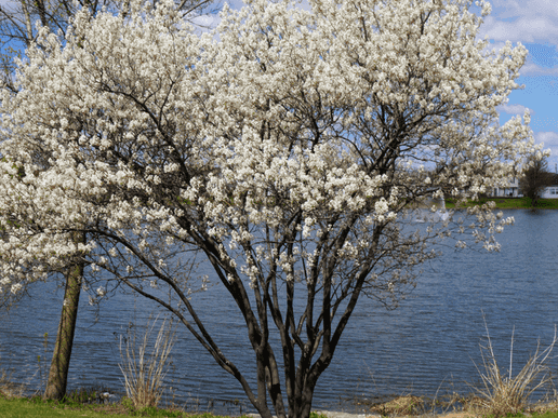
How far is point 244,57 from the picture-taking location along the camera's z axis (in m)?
11.1

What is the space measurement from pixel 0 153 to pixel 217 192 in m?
6.58

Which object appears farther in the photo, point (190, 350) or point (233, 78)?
point (190, 350)

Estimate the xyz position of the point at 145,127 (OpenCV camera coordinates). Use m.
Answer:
(-2.09, -1.27, 10.41)

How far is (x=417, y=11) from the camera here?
31.4 feet

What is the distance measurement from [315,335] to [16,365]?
13.9 metres

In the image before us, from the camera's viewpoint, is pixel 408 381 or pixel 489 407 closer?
pixel 489 407

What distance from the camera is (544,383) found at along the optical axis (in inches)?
829

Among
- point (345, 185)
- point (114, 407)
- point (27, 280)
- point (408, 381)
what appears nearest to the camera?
point (345, 185)

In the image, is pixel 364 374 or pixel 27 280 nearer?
pixel 27 280

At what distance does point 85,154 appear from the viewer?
35.0 feet

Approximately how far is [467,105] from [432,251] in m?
2.65

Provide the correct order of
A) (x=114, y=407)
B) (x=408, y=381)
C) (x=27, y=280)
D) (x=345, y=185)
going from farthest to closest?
(x=408, y=381) > (x=114, y=407) > (x=27, y=280) > (x=345, y=185)

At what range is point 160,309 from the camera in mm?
28034

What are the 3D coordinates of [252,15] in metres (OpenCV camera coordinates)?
(-0.44, -3.17, 11.02)

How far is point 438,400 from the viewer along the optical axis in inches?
759

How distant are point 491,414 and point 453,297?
20095 millimetres

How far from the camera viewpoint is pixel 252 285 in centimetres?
1016

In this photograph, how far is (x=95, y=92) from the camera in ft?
33.2

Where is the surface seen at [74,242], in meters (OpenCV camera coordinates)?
(-3.20, 0.52, 10.28)

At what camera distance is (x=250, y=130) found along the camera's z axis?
916cm

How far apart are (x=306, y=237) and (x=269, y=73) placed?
2.75 m

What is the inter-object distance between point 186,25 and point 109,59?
6.30 ft
